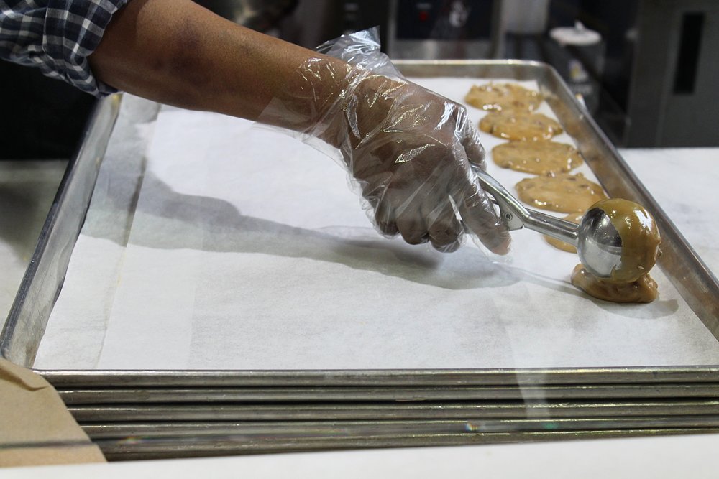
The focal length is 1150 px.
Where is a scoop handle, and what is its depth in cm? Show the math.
Pixel: (524, 213)
Edge pixels: (472, 168), (576, 244)
Span in pixels = √((576 - 472)² + (244 - 168)²) = 129 px
Physical span ≈ 9.2 cm
Depth = focal length · physical span / span in pixels = 1150 · 9.2 / 129 = 82.0 cm
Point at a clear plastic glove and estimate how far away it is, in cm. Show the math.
Pixel: (394, 146)
Edge pixels: (305, 62), (506, 250)
Span in pixels = √((506 - 305)² + (250 - 62)²) = 275 px
Physical span ≈ 19.5 cm
Depth = focal length · physical span / span in pixels = 1150 · 19.5 / 275 = 81.5 cm
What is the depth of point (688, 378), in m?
0.69
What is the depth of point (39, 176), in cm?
93.1
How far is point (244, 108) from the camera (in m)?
0.85
